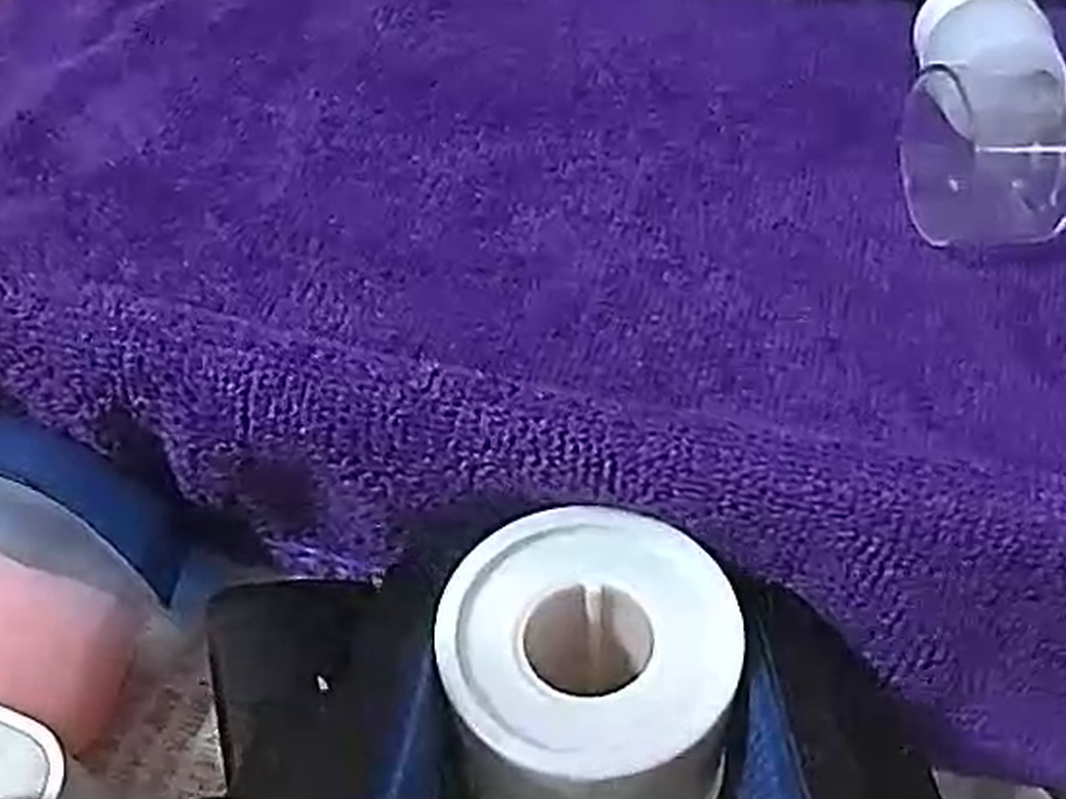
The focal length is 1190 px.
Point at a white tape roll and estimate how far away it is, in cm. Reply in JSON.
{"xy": [593, 643], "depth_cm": 10.9}
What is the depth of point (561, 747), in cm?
9.5
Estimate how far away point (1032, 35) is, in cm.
17.7
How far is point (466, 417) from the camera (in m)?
0.111
